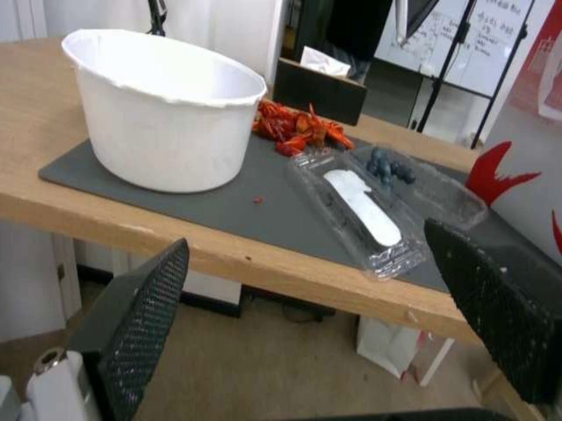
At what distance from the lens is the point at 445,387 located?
1.240m

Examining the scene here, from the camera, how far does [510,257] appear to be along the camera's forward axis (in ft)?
0.281

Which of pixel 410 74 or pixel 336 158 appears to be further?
pixel 410 74

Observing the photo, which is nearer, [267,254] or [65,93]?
[267,254]

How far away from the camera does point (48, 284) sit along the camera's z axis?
0.958 meters

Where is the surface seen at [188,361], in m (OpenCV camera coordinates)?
(-0.345, 0.418, 1.046)

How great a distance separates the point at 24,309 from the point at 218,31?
96.0cm

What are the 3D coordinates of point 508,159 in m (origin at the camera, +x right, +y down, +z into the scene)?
(0.400, -0.069, 0.494)

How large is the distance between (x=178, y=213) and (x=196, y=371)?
87.8 centimetres

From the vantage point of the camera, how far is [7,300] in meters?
0.920

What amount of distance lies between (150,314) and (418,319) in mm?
276

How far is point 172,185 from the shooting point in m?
0.306

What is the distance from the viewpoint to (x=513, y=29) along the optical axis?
2.329 meters

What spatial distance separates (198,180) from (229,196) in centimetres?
4.2

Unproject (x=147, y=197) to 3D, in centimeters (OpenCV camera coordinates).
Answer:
(-14.1, -1.1, 29.9)

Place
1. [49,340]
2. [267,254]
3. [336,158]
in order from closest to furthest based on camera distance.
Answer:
[267,254] → [336,158] → [49,340]

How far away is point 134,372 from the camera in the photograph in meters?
0.077

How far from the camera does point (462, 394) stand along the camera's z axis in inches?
48.85

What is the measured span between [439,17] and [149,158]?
106.91 inches

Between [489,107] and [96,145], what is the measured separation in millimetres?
3223

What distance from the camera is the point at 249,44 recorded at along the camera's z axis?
0.814 metres

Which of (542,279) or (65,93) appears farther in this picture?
(65,93)

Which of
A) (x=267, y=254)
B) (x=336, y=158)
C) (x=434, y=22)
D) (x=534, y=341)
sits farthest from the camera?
(x=434, y=22)
